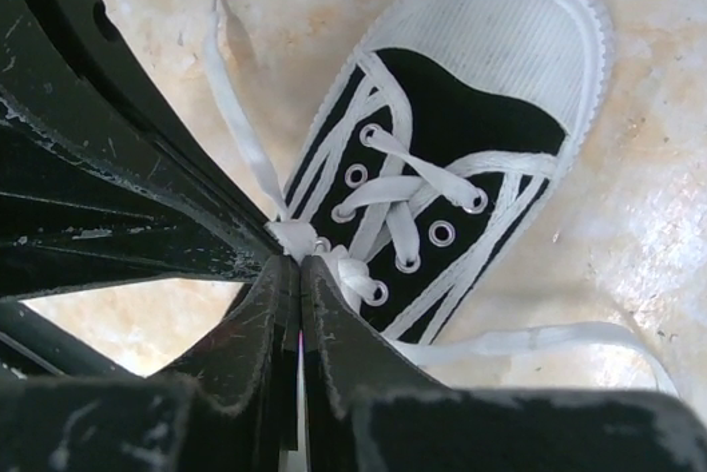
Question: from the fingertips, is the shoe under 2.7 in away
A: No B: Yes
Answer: A

